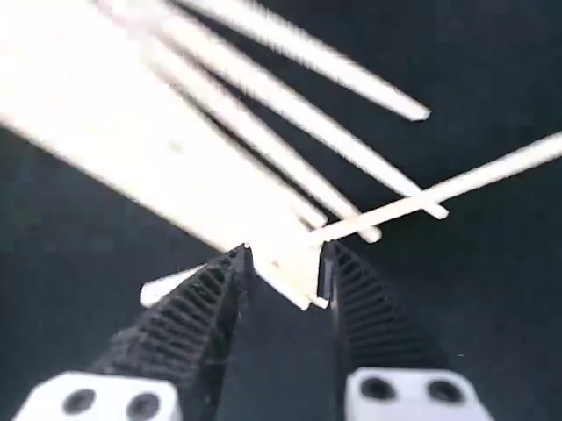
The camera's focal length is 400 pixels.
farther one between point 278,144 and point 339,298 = Point 278,144
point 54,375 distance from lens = 170 mm
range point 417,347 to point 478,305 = 100 mm
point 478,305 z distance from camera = 170 mm
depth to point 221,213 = 157 mm
